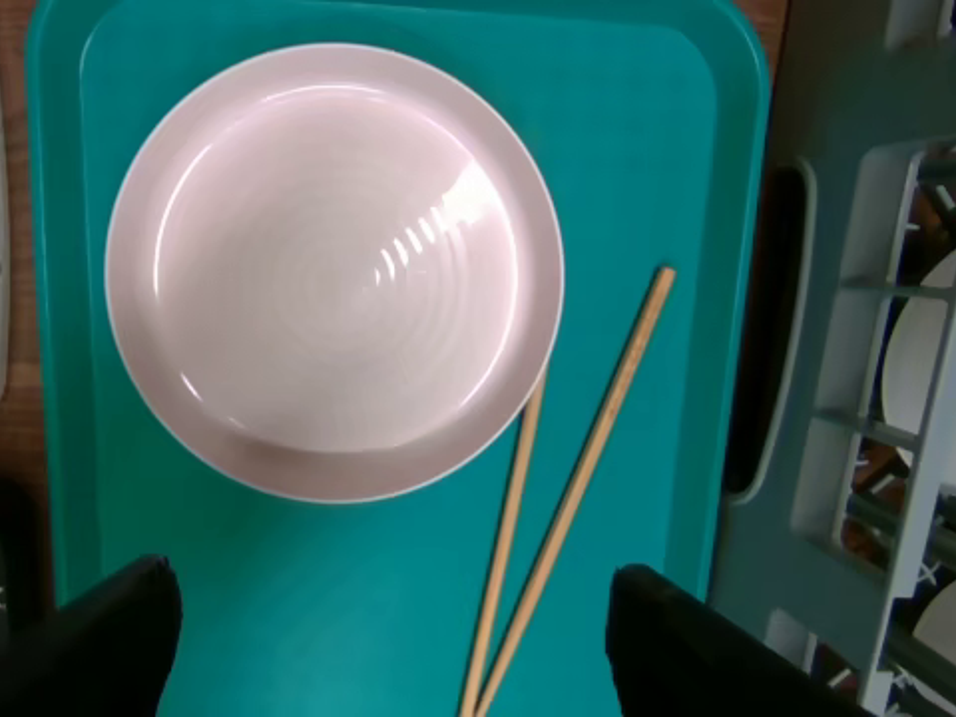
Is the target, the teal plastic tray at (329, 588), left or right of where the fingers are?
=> Left
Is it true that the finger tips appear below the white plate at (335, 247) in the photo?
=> Yes
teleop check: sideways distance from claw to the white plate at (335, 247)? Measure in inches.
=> 1 inch left
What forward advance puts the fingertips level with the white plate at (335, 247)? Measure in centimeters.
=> 20 centimeters
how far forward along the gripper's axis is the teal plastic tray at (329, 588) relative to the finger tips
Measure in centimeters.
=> 16 centimeters
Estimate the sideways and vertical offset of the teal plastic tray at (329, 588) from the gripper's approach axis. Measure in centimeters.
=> 3 centimeters left and 16 centimeters down
